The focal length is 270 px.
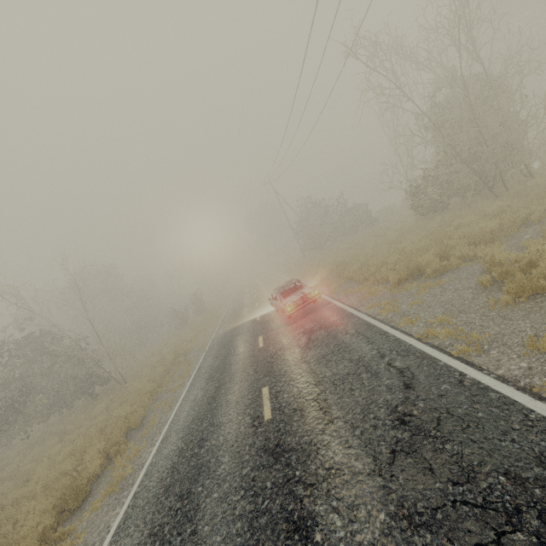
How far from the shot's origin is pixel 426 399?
4332 mm

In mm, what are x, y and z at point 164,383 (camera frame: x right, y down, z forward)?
(-5706, 5795, 14320)

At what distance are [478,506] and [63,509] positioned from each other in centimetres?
951

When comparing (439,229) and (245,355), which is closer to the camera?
(245,355)

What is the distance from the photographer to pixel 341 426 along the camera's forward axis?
15.3ft

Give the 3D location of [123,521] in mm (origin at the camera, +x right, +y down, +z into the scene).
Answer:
(-3001, 4985, 5473)

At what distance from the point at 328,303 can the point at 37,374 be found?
2063 centimetres

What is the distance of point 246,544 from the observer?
357 centimetres

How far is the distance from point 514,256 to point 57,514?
1341 cm

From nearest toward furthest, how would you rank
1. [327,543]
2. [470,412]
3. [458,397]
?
1. [327,543]
2. [470,412]
3. [458,397]

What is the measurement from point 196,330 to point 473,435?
24.9 meters

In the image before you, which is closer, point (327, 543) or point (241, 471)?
point (327, 543)

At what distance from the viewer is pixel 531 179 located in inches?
525

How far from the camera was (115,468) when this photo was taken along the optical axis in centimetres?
813

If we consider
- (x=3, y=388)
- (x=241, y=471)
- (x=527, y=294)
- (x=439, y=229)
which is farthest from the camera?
(x=3, y=388)

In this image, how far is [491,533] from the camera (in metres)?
2.50

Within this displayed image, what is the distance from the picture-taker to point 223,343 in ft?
49.6

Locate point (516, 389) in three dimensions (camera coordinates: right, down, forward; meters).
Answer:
(3.39, 1.62, 3.80)

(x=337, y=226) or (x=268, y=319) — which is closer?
(x=268, y=319)

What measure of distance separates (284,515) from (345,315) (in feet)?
22.2

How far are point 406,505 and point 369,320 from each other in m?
5.59

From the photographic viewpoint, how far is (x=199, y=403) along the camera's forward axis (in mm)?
8938

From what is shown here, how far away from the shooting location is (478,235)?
33.0 feet
